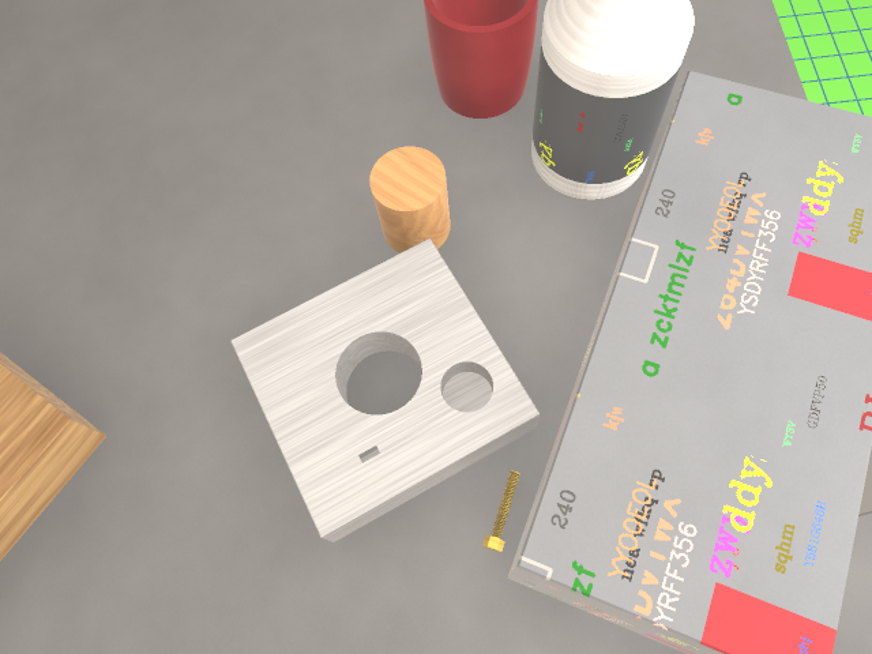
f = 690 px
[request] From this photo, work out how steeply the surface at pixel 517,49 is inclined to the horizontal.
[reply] 89°
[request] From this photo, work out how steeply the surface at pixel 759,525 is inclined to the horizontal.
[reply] 0°
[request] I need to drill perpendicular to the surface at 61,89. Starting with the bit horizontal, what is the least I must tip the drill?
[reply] 90°
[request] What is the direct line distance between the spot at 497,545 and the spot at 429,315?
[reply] 109 millimeters
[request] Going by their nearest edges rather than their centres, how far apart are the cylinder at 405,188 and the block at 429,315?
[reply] 6 millimeters
